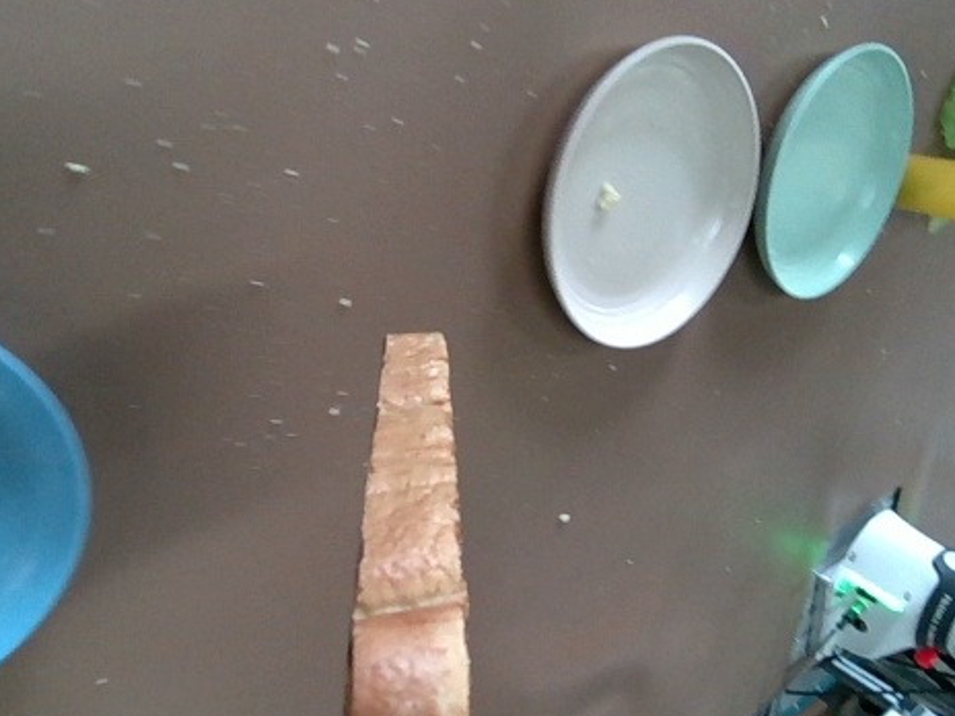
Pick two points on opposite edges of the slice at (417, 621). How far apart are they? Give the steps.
Actual size ~ 1.6 cm
Edge pixels: (355, 621), (464, 621)
Apparent size = 464 - 355 = 109 px
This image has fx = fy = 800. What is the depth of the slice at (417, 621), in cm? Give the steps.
Depth = focal length * actual size / apparent size = 800 * 1.6 / 109 = 11.7 cm
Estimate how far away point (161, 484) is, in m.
0.41
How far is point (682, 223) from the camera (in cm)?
57.1
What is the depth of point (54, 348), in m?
0.35
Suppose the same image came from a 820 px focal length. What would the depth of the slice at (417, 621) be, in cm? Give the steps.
Depth = focal length * actual size / apparent size = 820 * 1.6 / 109 = 12.0 cm
